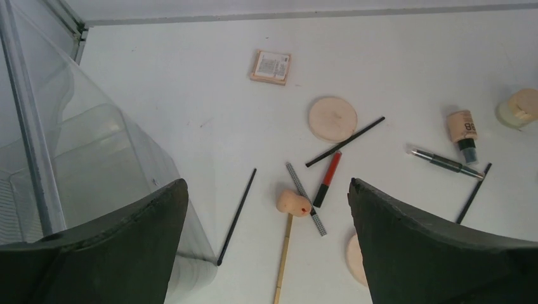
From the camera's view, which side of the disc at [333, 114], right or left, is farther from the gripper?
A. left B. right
B
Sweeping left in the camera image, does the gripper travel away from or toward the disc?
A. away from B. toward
A
